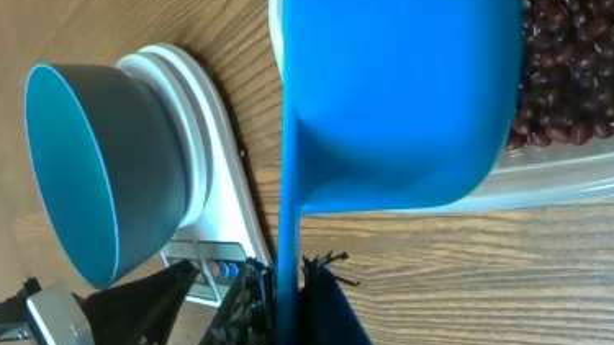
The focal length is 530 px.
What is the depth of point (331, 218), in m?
0.333
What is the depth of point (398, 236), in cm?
29.5
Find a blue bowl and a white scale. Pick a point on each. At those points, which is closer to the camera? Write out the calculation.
Blue bowl: at (102, 134), depth ≈ 32.1 cm
White scale: at (218, 239), depth ≈ 39.9 cm
Compare the depths: 32.1 < 39.9
Answer: blue bowl
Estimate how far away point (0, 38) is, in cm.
83.9
